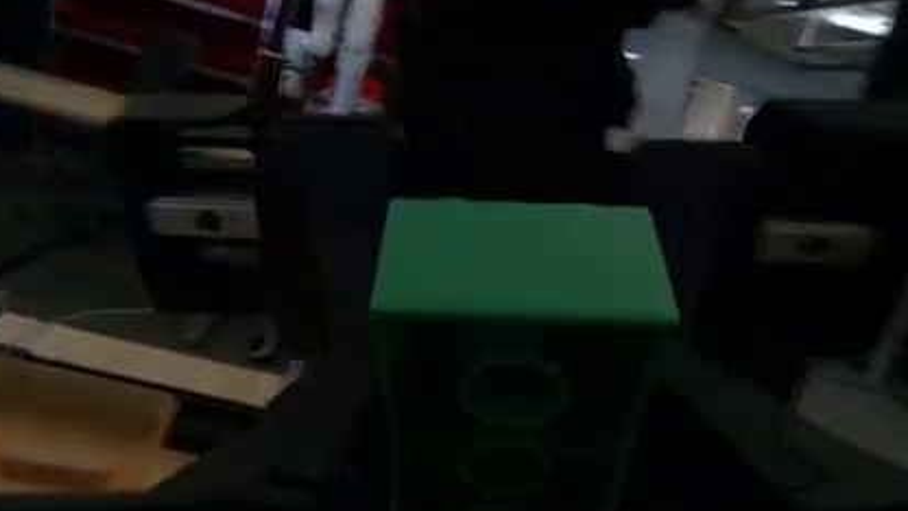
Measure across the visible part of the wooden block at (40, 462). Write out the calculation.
True span ≈ 7.6 cm
Opposite edges: (4, 456), (107, 474)
Apparent span = sqrt((107 - 4)^2 + (474 - 456)^2) = 105 px
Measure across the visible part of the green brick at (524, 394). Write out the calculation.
True span ≈ 2.9 cm
Opposite edges: (386, 390), (644, 398)
Apparent span = sqrt((644 - 386)^2 + (398 - 390)^2) = 258 px
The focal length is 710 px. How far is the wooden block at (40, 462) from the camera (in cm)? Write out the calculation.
Distance = focal length * true span / apparent span = 710 * 7.6 / 105 = 51.4 cm
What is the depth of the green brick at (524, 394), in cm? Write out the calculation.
Distance = focal length * true span / apparent span = 710 * 2.9 / 258 = 8.0 cm
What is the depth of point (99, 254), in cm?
321.6
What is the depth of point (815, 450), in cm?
6.6
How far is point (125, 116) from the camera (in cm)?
15.6
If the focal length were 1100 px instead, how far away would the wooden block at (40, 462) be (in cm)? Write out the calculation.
Distance = focal length * true span / apparent span = 1100 * 7.6 / 105 = 79.6 cm
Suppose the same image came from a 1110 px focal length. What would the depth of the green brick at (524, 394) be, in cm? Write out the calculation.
Distance = focal length * true span / apparent span = 1110 * 2.9 / 258 = 12.5 cm
